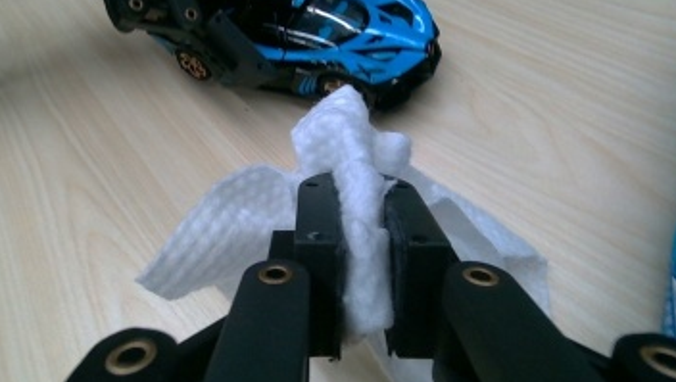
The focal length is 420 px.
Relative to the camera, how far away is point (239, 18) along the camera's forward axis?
20.6 cm

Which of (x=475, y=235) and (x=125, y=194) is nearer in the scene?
(x=475, y=235)

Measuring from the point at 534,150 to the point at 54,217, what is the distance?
225 mm

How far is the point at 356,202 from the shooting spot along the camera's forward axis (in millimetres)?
92

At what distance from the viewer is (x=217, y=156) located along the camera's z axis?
0.205m

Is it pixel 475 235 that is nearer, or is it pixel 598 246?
pixel 475 235

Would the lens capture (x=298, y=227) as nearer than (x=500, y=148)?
Yes

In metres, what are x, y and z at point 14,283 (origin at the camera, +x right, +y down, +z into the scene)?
(-0.144, 0.041, 0.176)

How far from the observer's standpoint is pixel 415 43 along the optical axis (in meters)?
0.190

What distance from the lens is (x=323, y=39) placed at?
0.194m

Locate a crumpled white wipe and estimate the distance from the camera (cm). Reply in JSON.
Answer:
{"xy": [350, 152], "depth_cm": 10.3}

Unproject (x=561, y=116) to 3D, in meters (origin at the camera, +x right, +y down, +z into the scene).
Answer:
(0.100, -0.034, 0.192)

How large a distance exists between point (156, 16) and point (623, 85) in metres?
0.209

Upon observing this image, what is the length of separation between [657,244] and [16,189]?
0.951ft

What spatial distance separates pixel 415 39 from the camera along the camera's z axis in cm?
19.0

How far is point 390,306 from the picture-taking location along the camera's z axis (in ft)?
0.261

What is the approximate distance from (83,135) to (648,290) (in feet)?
0.886

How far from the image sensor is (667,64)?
202 millimetres
